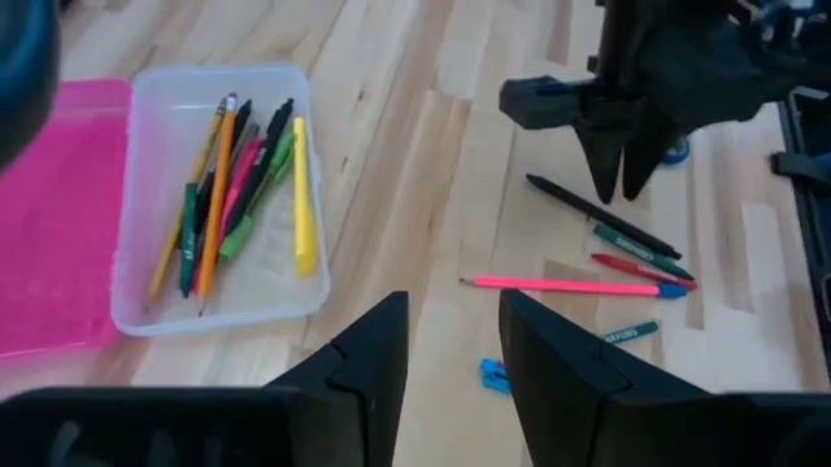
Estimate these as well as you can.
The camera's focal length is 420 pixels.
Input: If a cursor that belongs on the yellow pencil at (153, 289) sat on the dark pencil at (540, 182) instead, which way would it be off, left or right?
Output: right
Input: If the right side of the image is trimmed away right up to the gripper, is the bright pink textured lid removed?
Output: no
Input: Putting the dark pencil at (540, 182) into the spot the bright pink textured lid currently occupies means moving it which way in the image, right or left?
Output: left
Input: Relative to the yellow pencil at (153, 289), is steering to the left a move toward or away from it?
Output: toward
